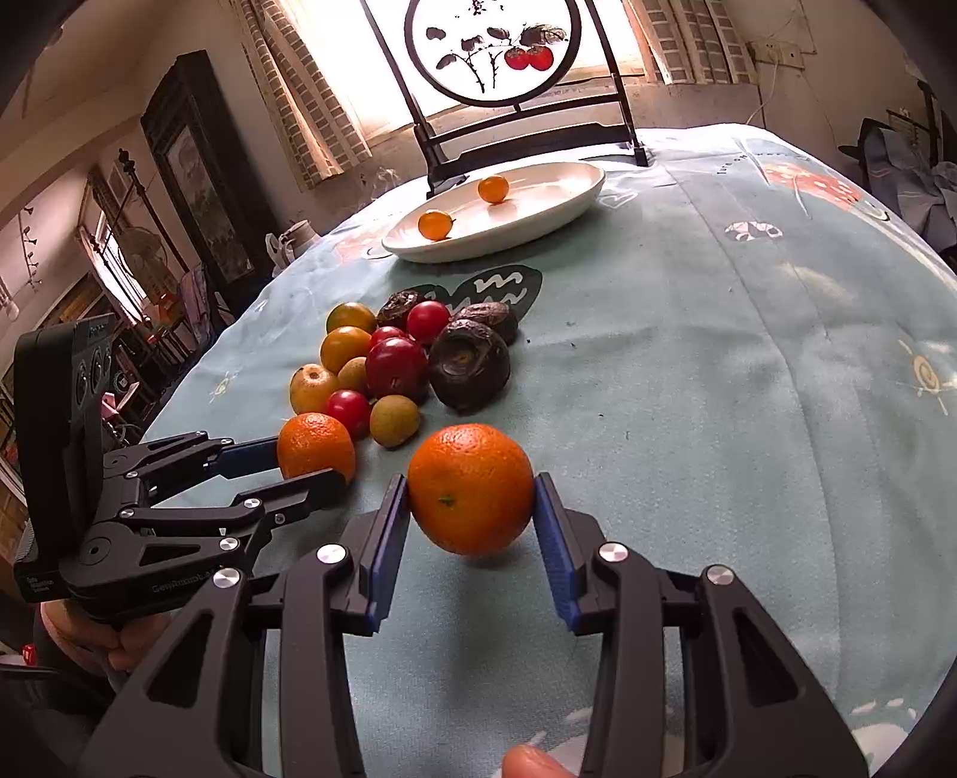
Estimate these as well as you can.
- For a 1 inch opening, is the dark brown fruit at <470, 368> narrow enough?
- nope
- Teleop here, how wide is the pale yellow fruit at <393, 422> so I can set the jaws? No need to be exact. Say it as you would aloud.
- one inch
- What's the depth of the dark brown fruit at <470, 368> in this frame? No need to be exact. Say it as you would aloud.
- seven inches
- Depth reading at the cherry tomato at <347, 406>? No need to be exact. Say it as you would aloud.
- eight inches
